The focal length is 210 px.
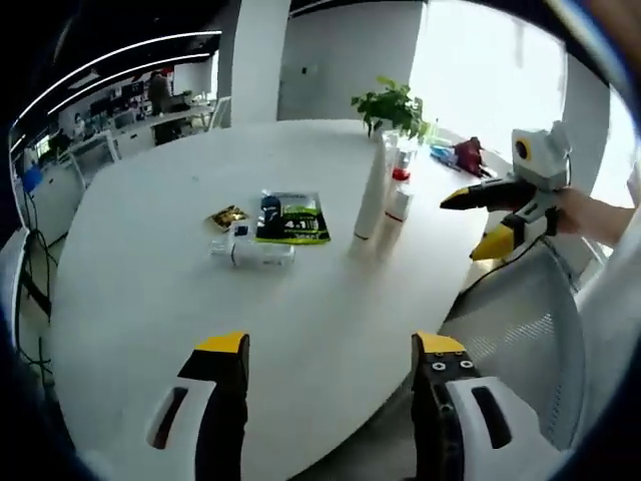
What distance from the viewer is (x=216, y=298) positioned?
237 mm

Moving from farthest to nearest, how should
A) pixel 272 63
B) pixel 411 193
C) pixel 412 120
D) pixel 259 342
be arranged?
pixel 272 63, pixel 412 120, pixel 411 193, pixel 259 342

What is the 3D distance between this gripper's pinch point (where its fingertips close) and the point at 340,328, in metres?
0.122

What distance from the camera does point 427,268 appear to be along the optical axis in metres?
0.326

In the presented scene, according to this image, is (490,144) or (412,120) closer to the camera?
(412,120)

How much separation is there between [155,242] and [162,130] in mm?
3398

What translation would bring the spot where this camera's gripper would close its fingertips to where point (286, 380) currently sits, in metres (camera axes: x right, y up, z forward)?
(-0.036, -0.091, 0.053)

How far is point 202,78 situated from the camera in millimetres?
3439

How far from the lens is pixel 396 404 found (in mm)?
164

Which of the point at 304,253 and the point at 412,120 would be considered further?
the point at 412,120

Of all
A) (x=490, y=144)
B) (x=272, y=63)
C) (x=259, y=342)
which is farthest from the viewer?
(x=272, y=63)

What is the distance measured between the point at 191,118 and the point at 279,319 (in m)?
4.113

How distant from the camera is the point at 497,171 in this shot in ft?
5.113

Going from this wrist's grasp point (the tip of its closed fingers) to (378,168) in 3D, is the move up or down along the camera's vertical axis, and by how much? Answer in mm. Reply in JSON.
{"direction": "up", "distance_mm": 135}

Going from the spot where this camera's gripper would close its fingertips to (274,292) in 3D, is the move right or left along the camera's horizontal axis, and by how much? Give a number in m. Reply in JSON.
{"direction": "left", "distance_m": 0.061}

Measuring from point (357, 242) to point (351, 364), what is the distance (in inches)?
7.07

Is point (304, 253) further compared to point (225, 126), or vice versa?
point (225, 126)

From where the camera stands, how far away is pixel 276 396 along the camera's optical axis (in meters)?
0.163

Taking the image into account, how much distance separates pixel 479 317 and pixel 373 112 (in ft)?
3.229

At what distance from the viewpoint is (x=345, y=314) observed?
248mm

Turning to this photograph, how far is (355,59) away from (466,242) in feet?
9.650

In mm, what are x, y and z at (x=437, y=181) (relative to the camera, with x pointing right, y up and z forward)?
(403, 209, 666)

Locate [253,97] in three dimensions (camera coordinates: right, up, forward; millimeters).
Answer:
(-953, 1909, 2261)

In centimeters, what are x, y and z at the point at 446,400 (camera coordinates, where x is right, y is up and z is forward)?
(4.3, -5.6, 4.9)

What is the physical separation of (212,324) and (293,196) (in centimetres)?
29.8

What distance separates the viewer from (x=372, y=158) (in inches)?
28.46

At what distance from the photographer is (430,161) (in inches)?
34.62
